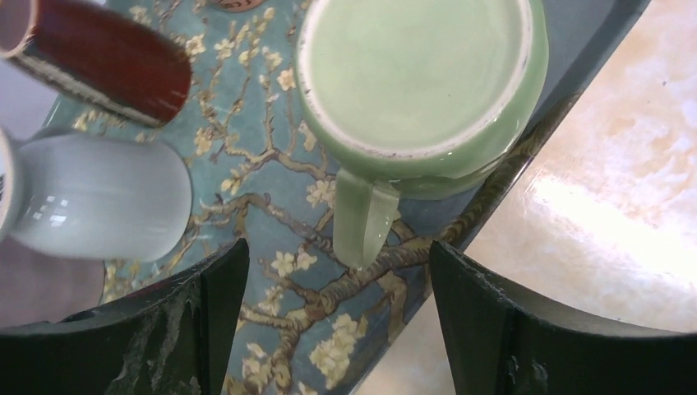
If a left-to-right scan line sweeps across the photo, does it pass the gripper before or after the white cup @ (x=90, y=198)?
after

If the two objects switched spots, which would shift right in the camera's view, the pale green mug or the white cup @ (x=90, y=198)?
the white cup

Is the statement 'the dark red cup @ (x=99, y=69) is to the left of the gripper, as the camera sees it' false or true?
true

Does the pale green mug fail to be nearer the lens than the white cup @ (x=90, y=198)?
no

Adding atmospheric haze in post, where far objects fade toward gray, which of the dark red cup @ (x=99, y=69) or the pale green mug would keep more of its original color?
the pale green mug

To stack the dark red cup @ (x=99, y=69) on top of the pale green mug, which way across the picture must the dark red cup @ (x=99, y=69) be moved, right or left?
right

